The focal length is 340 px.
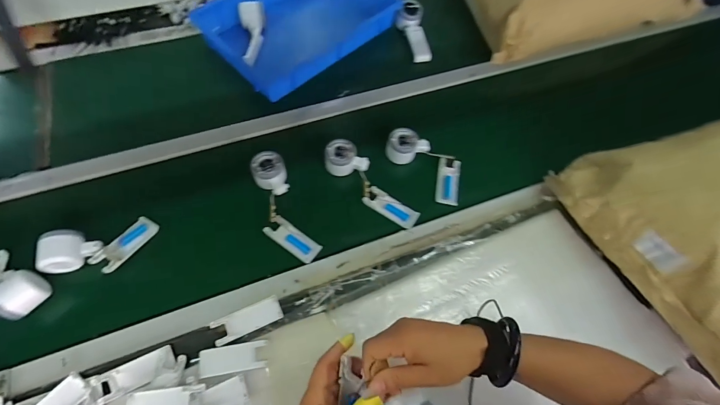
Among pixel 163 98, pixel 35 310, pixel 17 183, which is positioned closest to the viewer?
pixel 35 310

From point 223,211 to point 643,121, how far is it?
94.3 centimetres

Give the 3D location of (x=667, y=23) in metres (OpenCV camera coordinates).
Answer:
(0.787, -0.459, 0.876)

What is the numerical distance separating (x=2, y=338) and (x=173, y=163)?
0.393 m

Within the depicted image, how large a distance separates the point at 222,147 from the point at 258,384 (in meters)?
0.507

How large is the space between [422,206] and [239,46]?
55.0 cm

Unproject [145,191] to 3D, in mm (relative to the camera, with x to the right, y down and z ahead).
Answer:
(-452, -23, 720)

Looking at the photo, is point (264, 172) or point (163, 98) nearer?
point (264, 172)

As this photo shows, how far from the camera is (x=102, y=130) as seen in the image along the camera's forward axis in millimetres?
721

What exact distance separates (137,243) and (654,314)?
0.892m

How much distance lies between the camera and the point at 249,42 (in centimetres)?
79.1

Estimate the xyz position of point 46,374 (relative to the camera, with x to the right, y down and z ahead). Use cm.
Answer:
(-46.4, 25.3, 50.6)

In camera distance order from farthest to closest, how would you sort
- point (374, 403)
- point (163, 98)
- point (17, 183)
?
point (163, 98)
point (17, 183)
point (374, 403)

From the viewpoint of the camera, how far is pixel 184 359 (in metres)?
0.514

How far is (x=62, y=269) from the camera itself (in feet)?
1.792

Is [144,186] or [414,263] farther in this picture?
[144,186]

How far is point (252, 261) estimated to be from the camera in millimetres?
809

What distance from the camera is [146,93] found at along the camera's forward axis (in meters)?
0.748

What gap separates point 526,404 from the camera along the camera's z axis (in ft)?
1.907

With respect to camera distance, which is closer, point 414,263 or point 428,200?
point 414,263

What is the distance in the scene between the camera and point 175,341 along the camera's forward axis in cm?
52.4

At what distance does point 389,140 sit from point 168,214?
50.5cm

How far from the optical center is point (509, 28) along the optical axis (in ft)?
2.574
